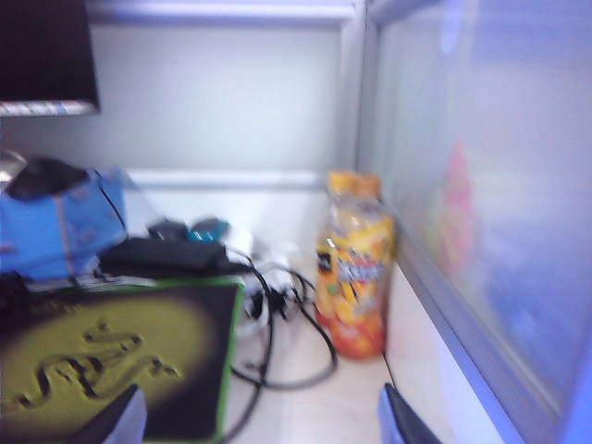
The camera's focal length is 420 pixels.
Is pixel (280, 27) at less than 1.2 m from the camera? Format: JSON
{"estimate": true}
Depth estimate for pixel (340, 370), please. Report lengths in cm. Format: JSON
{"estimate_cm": 49.9}
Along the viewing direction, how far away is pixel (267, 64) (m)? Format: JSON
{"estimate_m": 0.699}
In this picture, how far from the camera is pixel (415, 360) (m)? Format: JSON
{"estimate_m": 0.404}
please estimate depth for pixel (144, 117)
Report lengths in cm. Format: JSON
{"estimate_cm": 71.9}
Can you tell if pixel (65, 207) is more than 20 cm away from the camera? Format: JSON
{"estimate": true}
